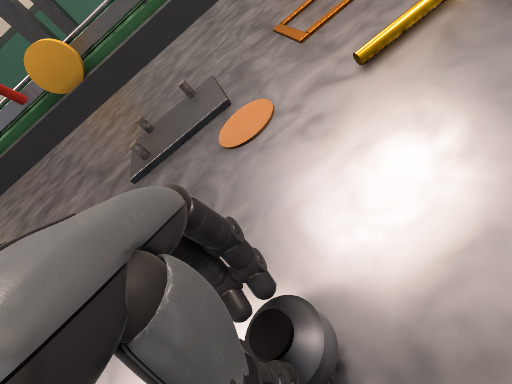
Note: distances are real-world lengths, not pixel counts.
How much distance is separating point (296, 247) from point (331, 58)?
0.831 ft

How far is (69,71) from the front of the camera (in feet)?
5.211

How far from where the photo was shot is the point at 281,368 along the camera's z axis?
5.19 inches

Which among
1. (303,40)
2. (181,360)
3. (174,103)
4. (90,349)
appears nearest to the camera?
(90,349)

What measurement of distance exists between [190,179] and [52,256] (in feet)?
1.078

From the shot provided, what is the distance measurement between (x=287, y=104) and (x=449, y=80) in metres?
0.168

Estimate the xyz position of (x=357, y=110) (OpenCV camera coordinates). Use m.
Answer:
(0.094, -0.076, 0.285)

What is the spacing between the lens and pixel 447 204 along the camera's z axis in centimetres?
18.5

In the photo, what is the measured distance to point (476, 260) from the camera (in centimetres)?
15.9

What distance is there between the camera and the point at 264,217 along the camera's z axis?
0.885 feet

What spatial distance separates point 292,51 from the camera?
1.464 feet

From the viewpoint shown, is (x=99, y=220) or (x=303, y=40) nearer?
(x=99, y=220)

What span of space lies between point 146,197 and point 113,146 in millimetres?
656

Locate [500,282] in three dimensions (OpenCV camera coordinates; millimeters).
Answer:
(118, 44, 148)

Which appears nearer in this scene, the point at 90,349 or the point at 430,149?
the point at 90,349

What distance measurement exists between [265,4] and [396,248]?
2.193ft

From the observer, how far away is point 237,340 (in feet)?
0.322

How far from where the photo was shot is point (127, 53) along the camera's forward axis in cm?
157.1

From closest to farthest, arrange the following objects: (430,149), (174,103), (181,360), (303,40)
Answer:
(181,360) → (430,149) → (303,40) → (174,103)

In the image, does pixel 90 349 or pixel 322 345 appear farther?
pixel 322 345

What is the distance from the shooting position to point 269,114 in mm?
365

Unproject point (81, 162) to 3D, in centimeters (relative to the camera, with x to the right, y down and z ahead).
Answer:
(-43.9, -7.4, 77.2)

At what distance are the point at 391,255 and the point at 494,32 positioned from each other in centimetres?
20.8
